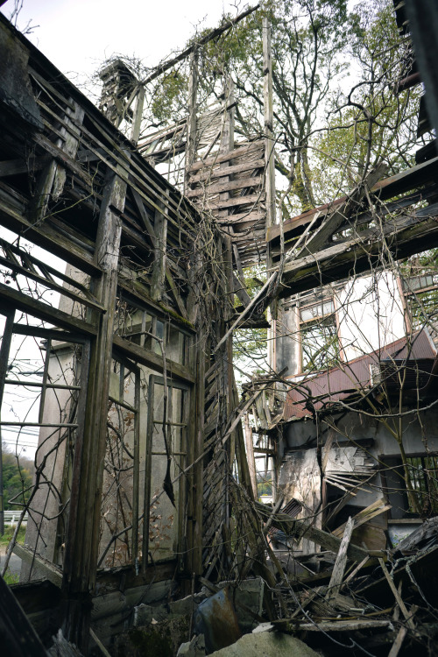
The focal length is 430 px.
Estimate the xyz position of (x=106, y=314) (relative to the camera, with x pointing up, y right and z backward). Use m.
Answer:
(0.17, -1.34, -5.07)

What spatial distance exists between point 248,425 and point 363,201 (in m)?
6.12

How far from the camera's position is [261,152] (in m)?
8.88

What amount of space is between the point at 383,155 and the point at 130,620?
615 cm

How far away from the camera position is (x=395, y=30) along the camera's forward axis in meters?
14.3

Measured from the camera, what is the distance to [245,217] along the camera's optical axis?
8.39m

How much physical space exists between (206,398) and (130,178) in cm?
359

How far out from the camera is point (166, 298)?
22.0ft

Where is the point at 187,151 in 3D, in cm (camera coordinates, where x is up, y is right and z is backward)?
(422, -76, -1012)

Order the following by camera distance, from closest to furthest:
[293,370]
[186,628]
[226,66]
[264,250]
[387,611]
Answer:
1. [387,611]
2. [186,628]
3. [264,250]
4. [226,66]
5. [293,370]

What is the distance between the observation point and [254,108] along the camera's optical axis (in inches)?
699

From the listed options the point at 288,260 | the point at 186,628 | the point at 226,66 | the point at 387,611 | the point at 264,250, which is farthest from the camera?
the point at 226,66

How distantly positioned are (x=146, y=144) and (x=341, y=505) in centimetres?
1071

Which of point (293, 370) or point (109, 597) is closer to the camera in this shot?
point (109, 597)

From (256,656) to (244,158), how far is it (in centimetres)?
837

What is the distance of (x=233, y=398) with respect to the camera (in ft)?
22.7

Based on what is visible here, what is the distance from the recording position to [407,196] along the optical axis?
554 centimetres

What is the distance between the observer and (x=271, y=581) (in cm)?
528

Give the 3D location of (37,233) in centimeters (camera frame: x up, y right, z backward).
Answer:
(98, -187, -437)

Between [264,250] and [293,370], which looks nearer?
[264,250]

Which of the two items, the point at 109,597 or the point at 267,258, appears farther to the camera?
the point at 267,258

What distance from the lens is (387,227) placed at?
5613mm

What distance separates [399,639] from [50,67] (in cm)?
660
